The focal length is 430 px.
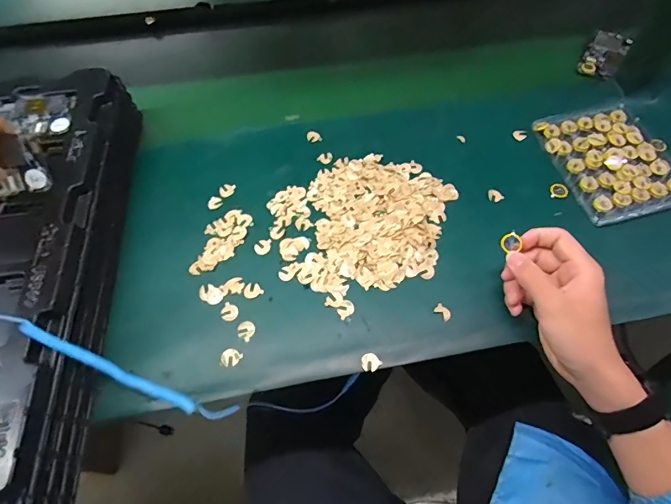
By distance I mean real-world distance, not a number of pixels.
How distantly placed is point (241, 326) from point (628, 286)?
0.443 meters

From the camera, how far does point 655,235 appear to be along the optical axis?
0.500 meters

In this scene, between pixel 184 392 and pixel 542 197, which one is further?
pixel 542 197

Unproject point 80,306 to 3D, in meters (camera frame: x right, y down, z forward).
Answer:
(-0.244, 0.052, 0.440)

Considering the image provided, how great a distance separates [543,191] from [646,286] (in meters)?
0.164

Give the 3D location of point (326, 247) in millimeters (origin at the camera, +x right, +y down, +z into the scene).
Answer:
(-9, -5, 498)

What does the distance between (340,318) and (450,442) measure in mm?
745

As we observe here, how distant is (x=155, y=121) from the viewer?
0.639 metres

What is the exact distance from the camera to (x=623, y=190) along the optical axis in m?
0.498

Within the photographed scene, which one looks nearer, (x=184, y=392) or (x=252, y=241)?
(x=184, y=392)

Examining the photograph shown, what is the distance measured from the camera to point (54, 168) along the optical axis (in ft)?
1.602

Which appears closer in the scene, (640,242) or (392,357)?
(392,357)

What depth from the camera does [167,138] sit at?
2.050 ft

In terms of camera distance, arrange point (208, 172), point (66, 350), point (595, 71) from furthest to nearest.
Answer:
point (595, 71) → point (208, 172) → point (66, 350)

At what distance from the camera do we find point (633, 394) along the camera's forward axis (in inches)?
14.31

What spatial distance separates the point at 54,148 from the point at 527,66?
0.680m

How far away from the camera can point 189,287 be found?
0.489 m

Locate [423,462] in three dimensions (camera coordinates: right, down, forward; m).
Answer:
(0.210, 0.498, 1.021)

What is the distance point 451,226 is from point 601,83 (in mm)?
384

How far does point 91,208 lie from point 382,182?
32.6 centimetres

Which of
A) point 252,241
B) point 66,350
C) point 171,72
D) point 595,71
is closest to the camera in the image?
point 66,350

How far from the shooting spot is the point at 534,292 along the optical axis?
384 millimetres

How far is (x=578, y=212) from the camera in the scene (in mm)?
504
